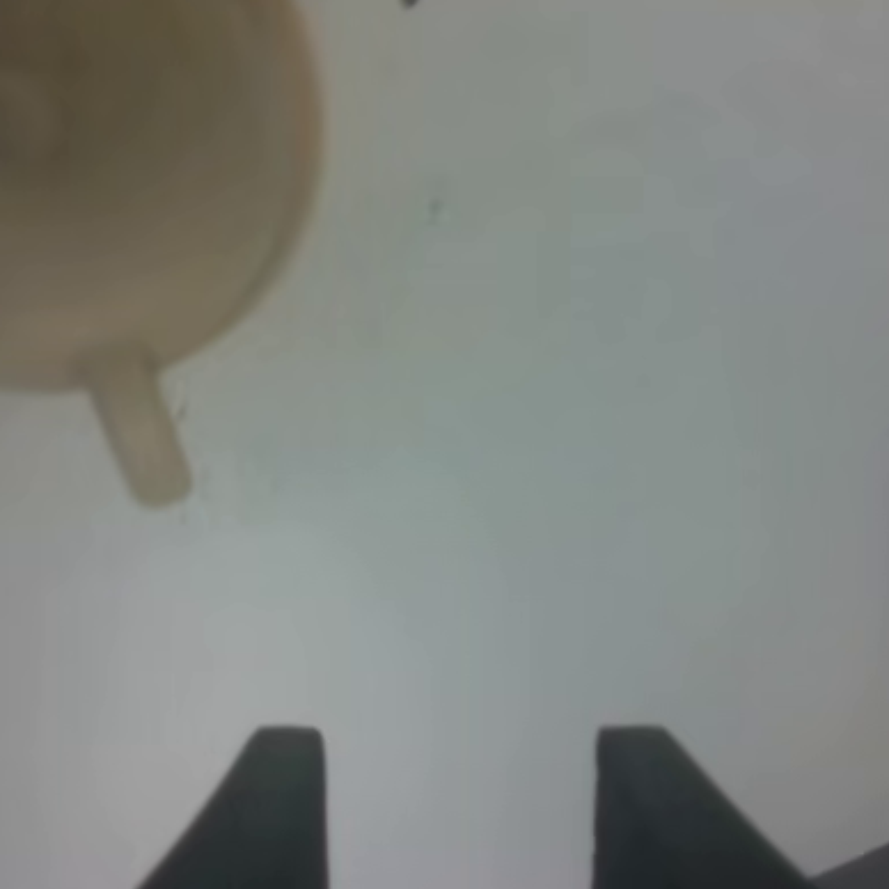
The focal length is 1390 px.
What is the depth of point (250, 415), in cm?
30.2
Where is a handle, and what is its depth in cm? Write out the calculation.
Pixel: (120, 379)
Endpoints: (107, 348), (176, 500)
Apparent span = sqrt((176 - 107)^2 + (500 - 348)^2) = 167 px
Actual span: about 3.7 cm
Depth = focal length * actual span / apparent span = 1390 * 3.7 / 167 = 30.8 cm
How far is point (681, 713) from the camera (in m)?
0.344
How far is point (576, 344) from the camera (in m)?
0.314
